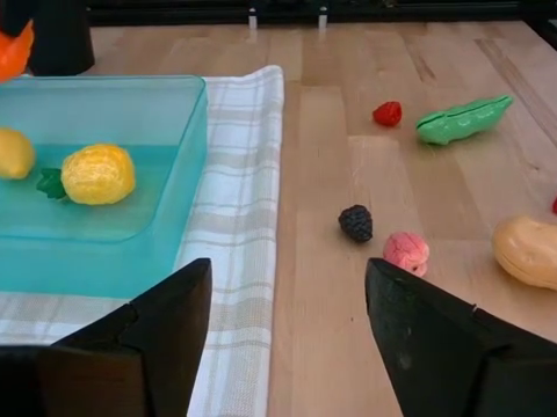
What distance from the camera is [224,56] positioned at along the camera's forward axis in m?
0.508

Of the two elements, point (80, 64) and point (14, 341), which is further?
point (80, 64)

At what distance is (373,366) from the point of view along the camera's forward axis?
212 mm

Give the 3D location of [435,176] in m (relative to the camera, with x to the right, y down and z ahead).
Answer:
(0.133, -0.027, 0.328)

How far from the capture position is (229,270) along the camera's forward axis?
0.253 meters

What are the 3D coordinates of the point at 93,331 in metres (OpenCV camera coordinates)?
(-0.032, 0.021, 0.062)

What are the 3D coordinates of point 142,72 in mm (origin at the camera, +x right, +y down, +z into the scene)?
(-177, -177, 478)

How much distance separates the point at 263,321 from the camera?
0.735 ft

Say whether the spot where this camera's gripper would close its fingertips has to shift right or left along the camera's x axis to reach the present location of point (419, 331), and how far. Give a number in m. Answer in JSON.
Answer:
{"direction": "right", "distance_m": 0.025}

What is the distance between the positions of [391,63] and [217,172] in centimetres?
29.5

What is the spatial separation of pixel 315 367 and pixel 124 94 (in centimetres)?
27.3

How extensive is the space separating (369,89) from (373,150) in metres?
0.116

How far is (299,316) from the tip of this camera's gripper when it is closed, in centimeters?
13.2

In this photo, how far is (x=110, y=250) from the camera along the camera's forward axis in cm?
19.3

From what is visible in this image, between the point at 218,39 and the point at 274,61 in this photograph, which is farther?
the point at 218,39

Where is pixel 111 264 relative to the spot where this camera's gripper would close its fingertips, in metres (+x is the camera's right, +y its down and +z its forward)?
(-0.097, 0.011, 0.094)

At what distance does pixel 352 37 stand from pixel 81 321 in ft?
1.651

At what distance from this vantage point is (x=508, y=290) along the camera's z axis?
0.248 metres

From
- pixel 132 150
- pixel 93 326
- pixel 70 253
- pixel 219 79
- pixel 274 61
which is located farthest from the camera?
pixel 274 61

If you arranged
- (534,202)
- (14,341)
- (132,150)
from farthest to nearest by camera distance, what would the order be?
(132,150), (534,202), (14,341)

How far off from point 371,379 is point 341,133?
237mm

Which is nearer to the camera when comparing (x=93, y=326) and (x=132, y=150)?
(x=93, y=326)

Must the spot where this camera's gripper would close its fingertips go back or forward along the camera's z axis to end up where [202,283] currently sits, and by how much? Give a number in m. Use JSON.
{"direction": "back", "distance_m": 0.018}

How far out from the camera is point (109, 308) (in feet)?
0.763

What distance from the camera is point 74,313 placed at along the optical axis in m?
0.230

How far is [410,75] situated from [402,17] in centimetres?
17.9

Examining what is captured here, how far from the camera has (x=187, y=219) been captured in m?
0.282
